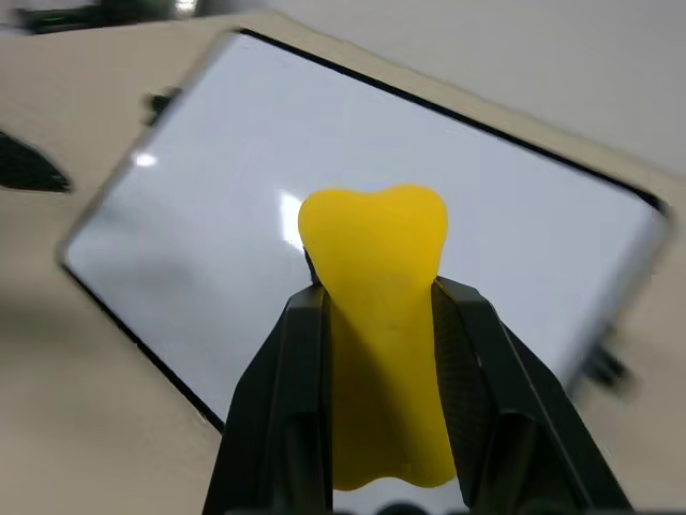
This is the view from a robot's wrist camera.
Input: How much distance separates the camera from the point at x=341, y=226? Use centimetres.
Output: The point at x=341, y=226 sits about 9.7cm away.
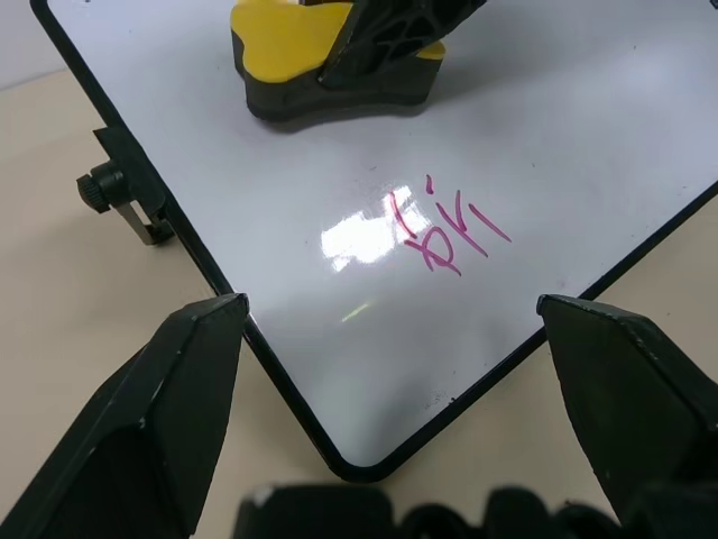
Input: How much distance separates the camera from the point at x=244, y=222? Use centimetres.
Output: The point at x=244, y=222 sits about 13.9cm away.
